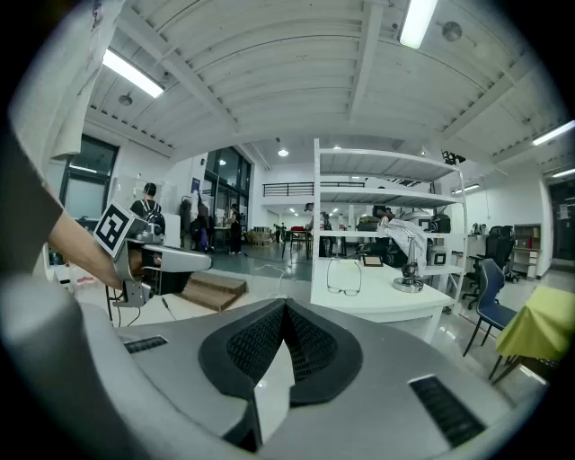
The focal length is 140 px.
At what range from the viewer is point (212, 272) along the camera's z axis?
6.912ft

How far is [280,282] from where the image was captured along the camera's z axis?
6.268 feet

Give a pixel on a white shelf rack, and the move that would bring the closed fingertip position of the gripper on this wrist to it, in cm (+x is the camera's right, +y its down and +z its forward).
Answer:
[386, 194], offset (95.5, -39.6, 100.9)

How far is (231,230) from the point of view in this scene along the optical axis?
361.9 centimetres

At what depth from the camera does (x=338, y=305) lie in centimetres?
42.0

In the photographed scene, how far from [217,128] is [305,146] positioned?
4010 millimetres

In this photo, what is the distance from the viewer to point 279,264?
271.1 centimetres

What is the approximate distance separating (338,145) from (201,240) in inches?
212.36

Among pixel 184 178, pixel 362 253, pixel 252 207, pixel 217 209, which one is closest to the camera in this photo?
pixel 362 253

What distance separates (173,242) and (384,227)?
3.267 metres

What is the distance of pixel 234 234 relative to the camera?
3.621 meters

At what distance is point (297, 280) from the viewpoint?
1872 millimetres

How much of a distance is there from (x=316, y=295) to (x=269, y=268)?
206.4 cm

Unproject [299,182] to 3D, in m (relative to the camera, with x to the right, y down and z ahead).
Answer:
(0.520, -2.161, 5.984)

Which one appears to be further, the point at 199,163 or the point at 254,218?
the point at 254,218

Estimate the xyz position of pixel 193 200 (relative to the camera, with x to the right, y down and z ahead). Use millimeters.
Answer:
(-2230, -691, 2783)

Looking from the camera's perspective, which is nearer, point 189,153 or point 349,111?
point 349,111

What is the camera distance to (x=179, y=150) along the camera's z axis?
2297 mm
